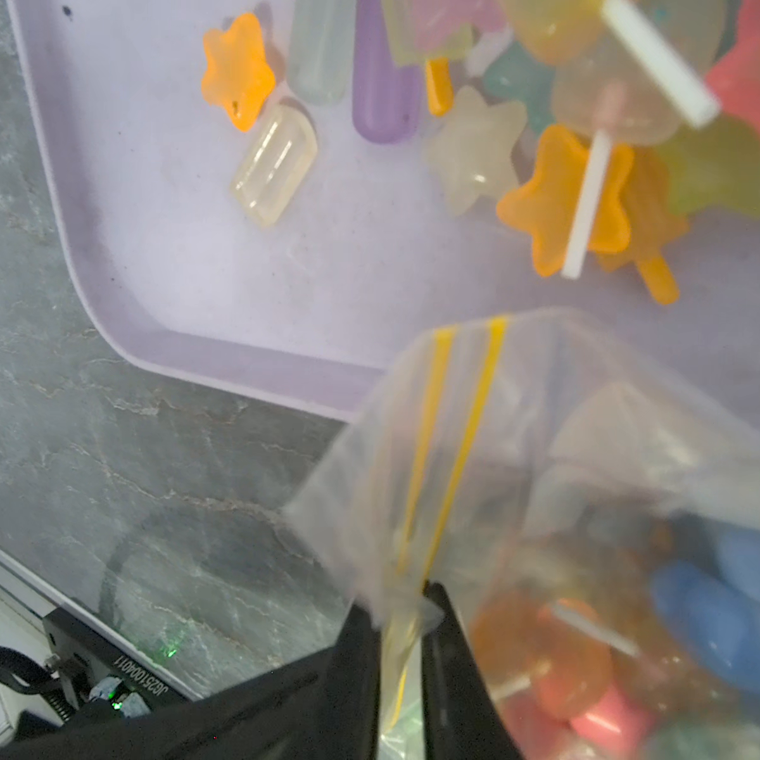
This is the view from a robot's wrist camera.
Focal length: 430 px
**Is the tool tip left of the lilac tray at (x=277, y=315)?**
no

**In the gripper frame, where vertically is the lilac tray compared with the gripper's line of pointing, in centimetres? A rough figure will do.**
5 up

**Teleop check — nudging the hand 2 cm forward, would it still be short of the lilac tray?**
yes

